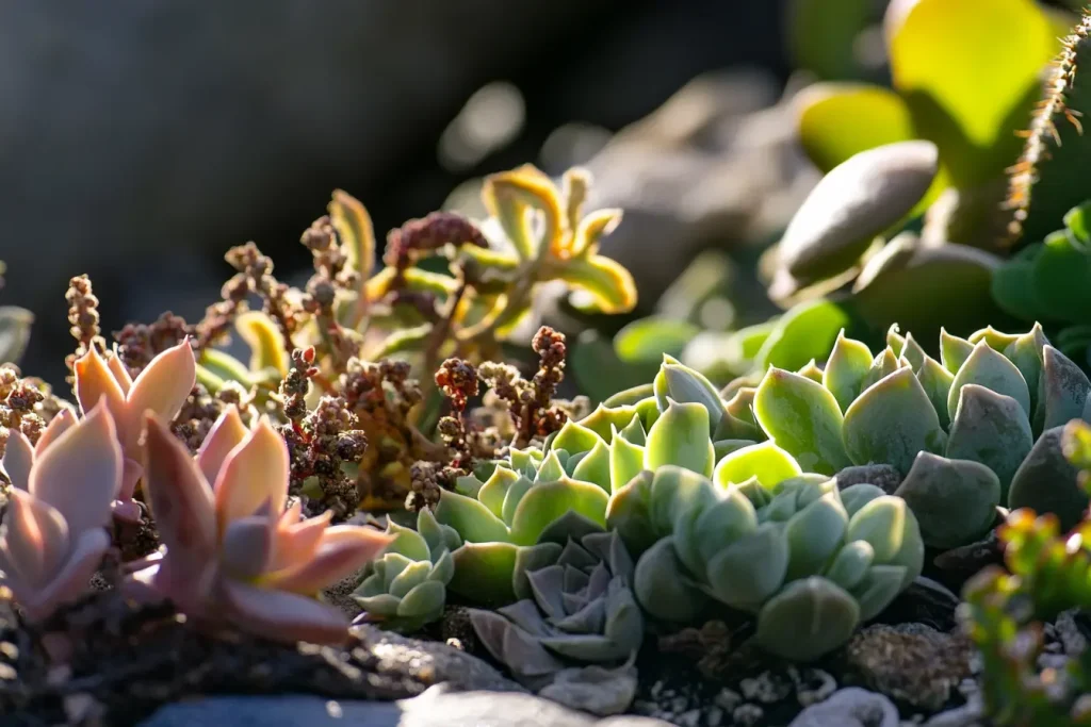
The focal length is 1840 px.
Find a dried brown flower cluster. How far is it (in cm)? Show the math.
Location: (320, 444)
Opposite edges: (298, 350), (339, 517)
Apparent size = sqrt((339 - 298)**2 + (517 - 350)**2) = 172 px
Real size ~ 3.9 cm
Distance = focal length * real size / apparent size = 1840 * 3.9 / 172 = 41.7 cm
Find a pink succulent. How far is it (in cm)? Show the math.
Location: (246, 535)
Opposite edges: (146, 417), (343, 640)
Apparent size = sqrt((343 - 146)**2 + (640 - 417)**2) = 298 px
Real size ~ 5.6 cm
Distance = focal length * real size / apparent size = 1840 * 5.6 / 298 = 34.6 cm
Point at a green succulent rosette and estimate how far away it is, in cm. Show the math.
Location: (768, 549)
Opposite edges: (611, 526), (918, 572)
Apparent size = sqrt((918 - 611)**2 + (572 - 526)**2) = 310 px
Real size ~ 6.0 cm
Distance = focal length * real size / apparent size = 1840 * 6.0 / 310 = 35.6 cm
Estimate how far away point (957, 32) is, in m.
0.578
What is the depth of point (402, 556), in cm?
38.4
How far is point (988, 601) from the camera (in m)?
0.307
